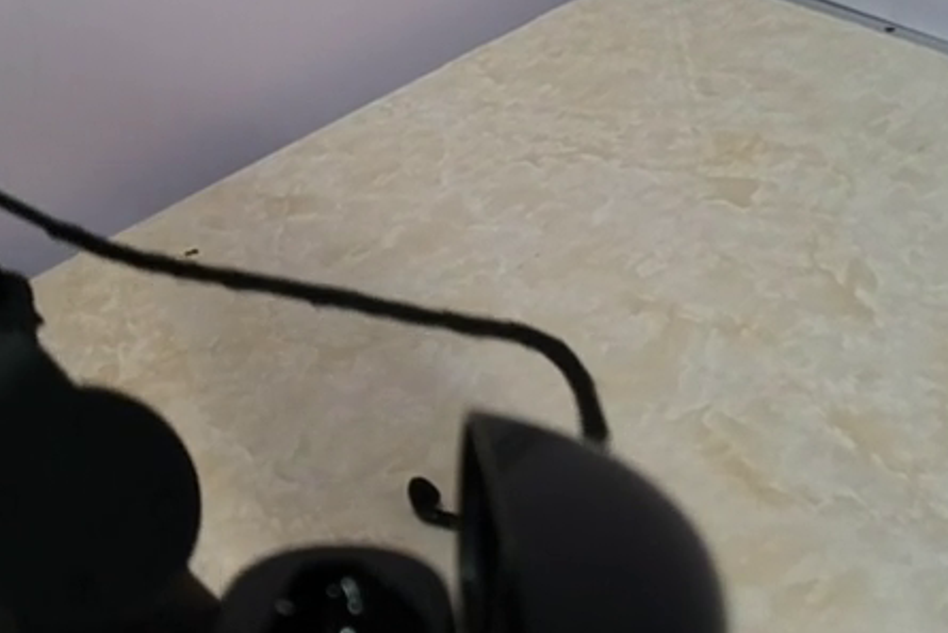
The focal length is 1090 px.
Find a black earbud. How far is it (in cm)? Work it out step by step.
Pixel: (425, 499)
Opposite edges: (410, 480), (447, 529)
Apparent span = sqrt((447 - 410)^2 + (529 - 480)^2) = 61 px
Actual span ≈ 2.9 cm
Distance from the camera = focal length * actual span / apparent span = 1090 * 2.9 / 61 = 51.8 cm
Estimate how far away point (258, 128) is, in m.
0.909
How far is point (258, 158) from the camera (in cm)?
92.1
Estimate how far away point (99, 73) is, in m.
0.841
